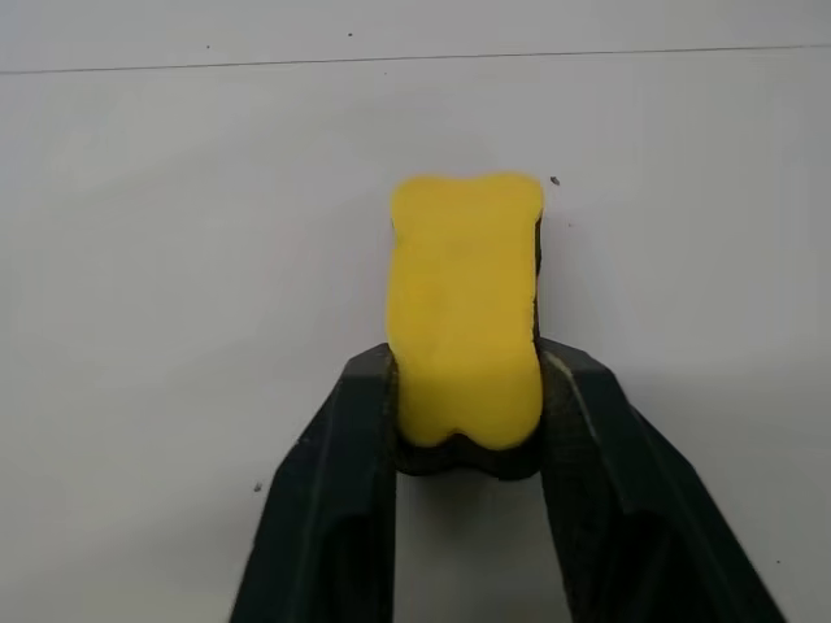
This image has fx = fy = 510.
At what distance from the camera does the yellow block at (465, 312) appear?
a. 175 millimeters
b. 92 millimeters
b
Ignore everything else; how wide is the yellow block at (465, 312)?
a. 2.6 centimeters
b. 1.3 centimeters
a
